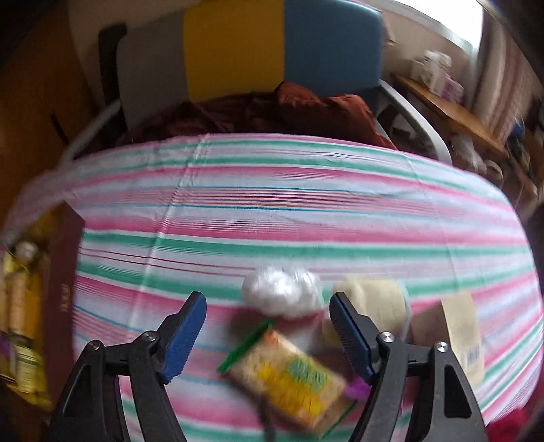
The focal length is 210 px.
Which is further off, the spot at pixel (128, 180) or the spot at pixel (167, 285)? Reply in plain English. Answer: The spot at pixel (128, 180) is farther.
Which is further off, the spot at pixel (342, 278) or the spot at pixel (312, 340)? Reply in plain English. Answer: The spot at pixel (342, 278) is farther.
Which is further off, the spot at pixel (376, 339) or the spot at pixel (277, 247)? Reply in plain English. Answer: The spot at pixel (277, 247) is farther.
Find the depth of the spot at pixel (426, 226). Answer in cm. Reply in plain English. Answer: The depth is 21.5 cm.
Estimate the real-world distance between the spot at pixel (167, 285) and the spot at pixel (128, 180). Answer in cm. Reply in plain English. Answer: About 20.5 cm.
